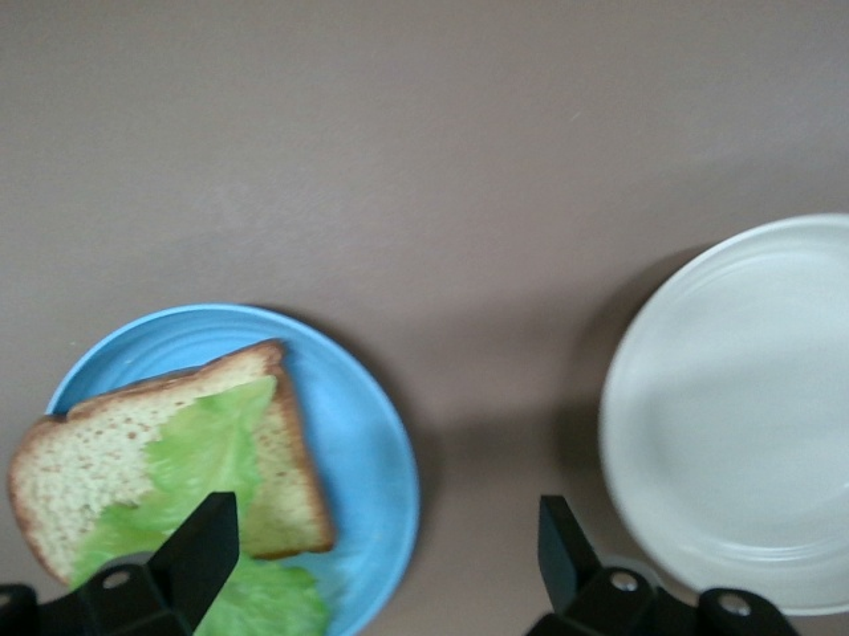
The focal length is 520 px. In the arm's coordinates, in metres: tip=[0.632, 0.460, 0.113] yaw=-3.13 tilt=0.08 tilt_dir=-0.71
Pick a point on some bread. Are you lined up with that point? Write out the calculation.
Bread: pixel (77, 463)
Where the gripper would land: (419, 416)
Error right in the image ≈ -0.164 m
Error up in the image ≈ -0.014 m
Image right, in the arm's axes = (cos(yaw), sin(yaw)) = (cos(-3.13), sin(-3.13)) = (-1.000, -0.012)
Image up, in the arm's axes = (-sin(yaw), cos(yaw)) = (0.012, -1.000)
Move = error right * image right + error up * image up = -0.164 * (-1.000, -0.012) + (-0.014) * (0.012, -1.000) = (0.164, 0.016) m
Target = tip + move = (0.632, 0.460) + (0.164, 0.016) = (0.796, 0.476) m
Distance to move = sqrt(0.164^2 + 0.016^2) = 0.165 m
Lined up (within 0.02 m)? 0.165 >= 0.02, so no
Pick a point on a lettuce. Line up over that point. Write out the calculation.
Lettuce: pixel (204, 451)
Where the gripper would land: (419, 416)
Error right in the image ≈ -0.103 m
Error up in the image ≈ -0.010 m
Image right, in the arm's axes = (cos(yaw), sin(yaw)) = (cos(-3.13), sin(-3.13)) = (-1.000, -0.012)
Image up, in the arm's axes = (-sin(yaw), cos(yaw)) = (0.012, -1.000)
Move = error right * image right + error up * image up = -0.103 * (-1.000, -0.012) + (-0.010) * (0.012, -1.000) = (0.103, 0.011) m
Target = tip + move = (0.632, 0.460) + (0.103, 0.011) = (0.735, 0.471) m
Distance to move = sqrt(0.103^2 + 0.011^2) = 0.104 m
Lined up before moving (within 0.02 m)? 0.104 >= 0.02, so no
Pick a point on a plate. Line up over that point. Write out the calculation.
Plate: pixel (723, 443)
Where the gripper would land: (419, 416)
Error right in the image ≈ 0.161 m
Error up in the image ≈ -0.014 m
Image right, in the arm's axes = (cos(yaw), sin(yaw)) = (cos(-3.13), sin(-3.13)) = (-1.000, -0.012)
Image up, in the arm's axes = (-sin(yaw), cos(yaw)) = (0.012, -1.000)
Move = error right * image right + error up * image up = 0.161 * (-1.000, -0.012) + (-0.014) * (0.012, -1.000) = (-0.161, 0.012) m
Target = tip + move = (0.632, 0.460) + (-0.161, 0.012) = (0.471, 0.472) m
Distance to move = sqrt((-0.161)^2 + 0.012^2) = 0.161 m
Lined up before moving (within 0.02 m)? 0.161 >= 0.02, so no
